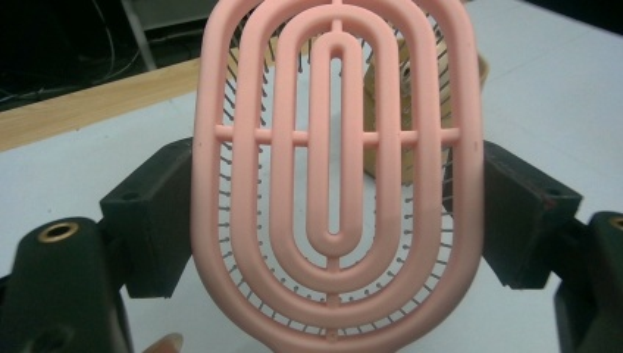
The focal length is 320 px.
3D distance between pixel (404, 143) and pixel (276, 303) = 4.9cm
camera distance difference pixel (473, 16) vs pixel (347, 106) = 36.9cm
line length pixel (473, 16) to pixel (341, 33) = 46.5cm
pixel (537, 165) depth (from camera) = 25.1cm
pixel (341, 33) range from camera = 7.8cm
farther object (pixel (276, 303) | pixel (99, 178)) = pixel (99, 178)
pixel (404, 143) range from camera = 7.7cm
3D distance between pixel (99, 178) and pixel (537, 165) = 33.4cm
